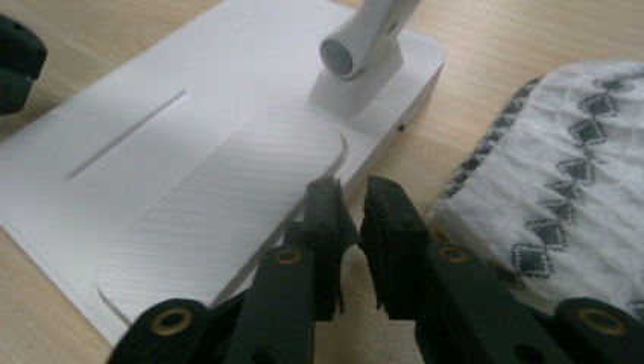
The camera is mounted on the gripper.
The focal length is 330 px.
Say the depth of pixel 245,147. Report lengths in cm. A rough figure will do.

12 centimeters

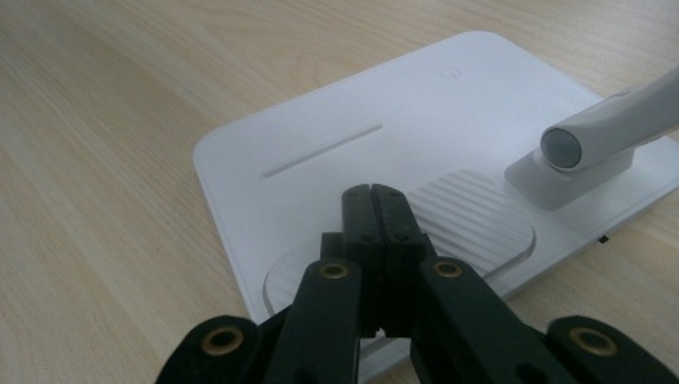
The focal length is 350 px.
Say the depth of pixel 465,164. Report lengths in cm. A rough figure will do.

14 centimeters

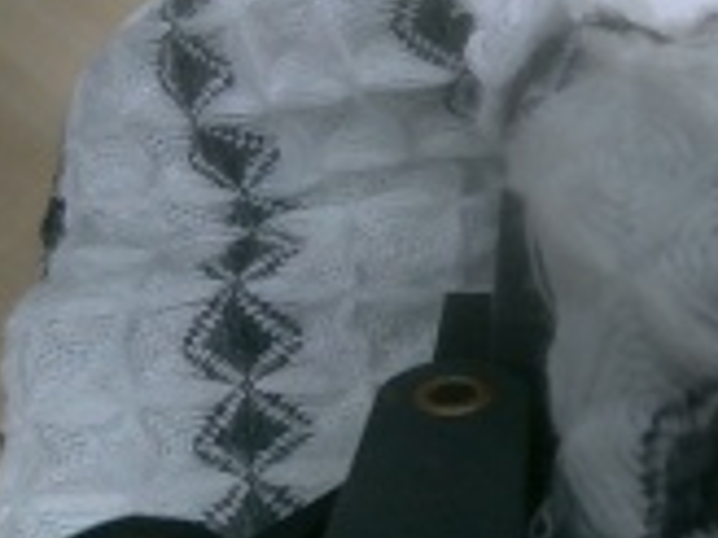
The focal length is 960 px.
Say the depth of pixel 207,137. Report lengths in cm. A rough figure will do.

10 centimeters

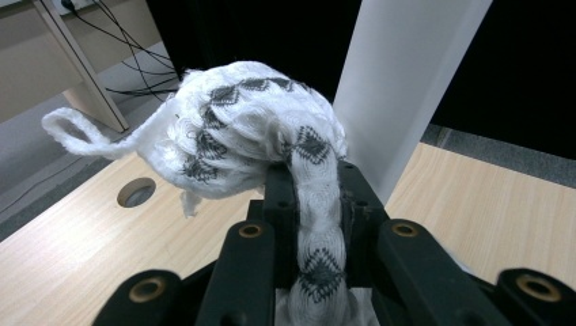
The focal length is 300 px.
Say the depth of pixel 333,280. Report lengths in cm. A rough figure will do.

7 centimeters

